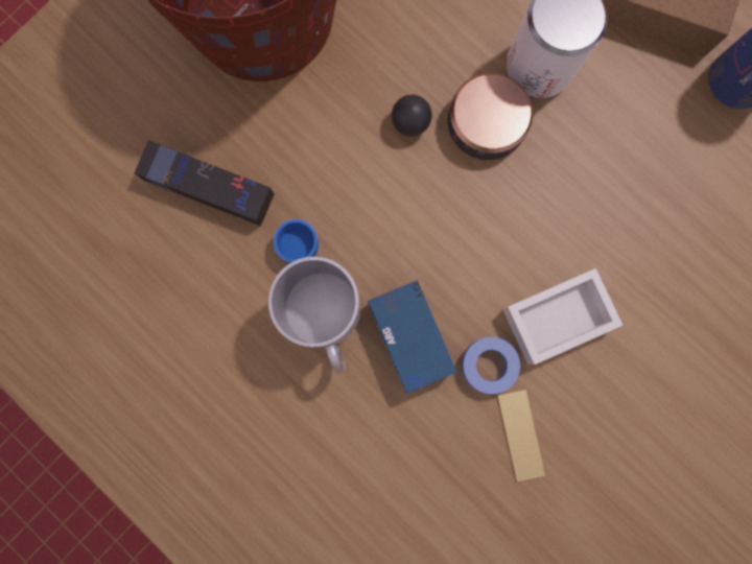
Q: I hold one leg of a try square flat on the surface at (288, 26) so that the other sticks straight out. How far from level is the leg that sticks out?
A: Approx. 8°.
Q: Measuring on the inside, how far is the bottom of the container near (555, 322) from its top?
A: Approx. 2.4 cm.
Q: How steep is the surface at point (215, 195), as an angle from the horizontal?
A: Approx. 0°.
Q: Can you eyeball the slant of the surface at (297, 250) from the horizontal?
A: Approx. 0°.
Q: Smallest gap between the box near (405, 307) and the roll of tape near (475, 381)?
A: Approx. 0.9 cm.
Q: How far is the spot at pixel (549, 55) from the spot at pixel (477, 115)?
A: Approx. 9.2 cm.
